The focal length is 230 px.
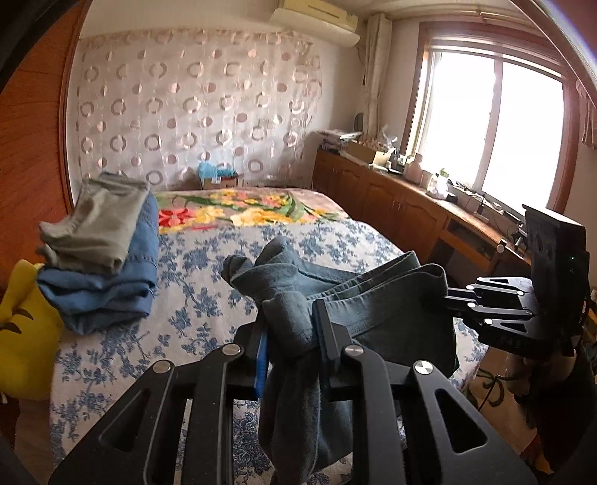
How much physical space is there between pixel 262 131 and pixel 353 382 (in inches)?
81.74

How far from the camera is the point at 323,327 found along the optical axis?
0.08m

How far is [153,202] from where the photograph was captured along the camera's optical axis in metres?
0.33

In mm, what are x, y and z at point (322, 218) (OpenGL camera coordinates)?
(154, 171, -1175)

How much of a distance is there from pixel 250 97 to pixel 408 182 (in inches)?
56.65

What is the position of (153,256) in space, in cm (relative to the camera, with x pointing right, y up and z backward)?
(-17.5, -0.7, -25.3)

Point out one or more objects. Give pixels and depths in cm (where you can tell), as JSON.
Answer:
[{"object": "yellow cushion", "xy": [22, 332]}, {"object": "bed", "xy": [209, 261], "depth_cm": 36.6}, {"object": "bright floral blanket", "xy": [239, 213], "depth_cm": 108.4}]

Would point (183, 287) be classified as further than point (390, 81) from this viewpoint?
No

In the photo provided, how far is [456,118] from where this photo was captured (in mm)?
1279

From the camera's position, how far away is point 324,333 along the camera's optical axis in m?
0.08

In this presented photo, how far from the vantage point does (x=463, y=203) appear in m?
1.27

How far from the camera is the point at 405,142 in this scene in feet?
5.47

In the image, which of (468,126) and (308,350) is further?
(468,126)

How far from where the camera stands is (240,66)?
1394mm

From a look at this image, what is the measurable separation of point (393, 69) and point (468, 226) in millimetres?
1636

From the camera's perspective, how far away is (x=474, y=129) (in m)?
1.16

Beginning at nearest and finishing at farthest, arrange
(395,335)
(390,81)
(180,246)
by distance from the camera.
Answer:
(395,335) → (180,246) → (390,81)

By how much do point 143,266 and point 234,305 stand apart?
5.11 inches
